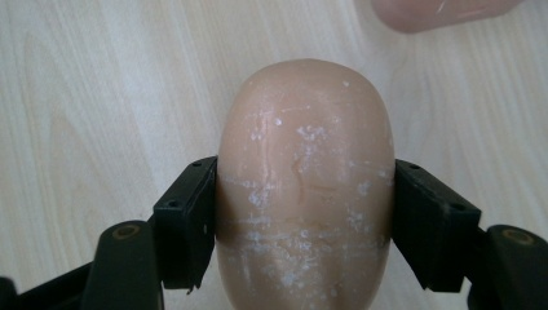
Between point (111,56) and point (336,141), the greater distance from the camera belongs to point (111,56).
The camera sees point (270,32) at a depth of 14.9 centimeters.
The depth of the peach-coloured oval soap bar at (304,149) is 6.8 centimeters.
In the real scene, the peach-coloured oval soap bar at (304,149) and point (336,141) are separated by 0.8 centimeters, point to point.
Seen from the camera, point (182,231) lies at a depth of 6.5 centimeters.
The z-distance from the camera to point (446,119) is 15.2 centimeters.
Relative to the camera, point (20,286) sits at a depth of 14.0 centimeters.
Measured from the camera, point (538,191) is 15.2 centimeters away.
